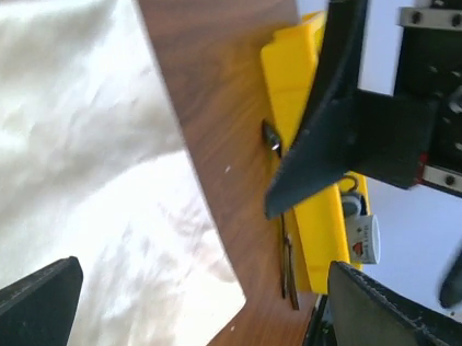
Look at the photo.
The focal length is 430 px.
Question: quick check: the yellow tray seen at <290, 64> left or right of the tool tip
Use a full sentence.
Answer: Relative to my fingers, the yellow tray seen at <290, 64> is on my right.

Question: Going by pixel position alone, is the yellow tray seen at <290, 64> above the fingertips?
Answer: Yes.

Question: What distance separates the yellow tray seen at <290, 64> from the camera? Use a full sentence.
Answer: The yellow tray seen at <290, 64> appears at a camera distance of 470 mm.

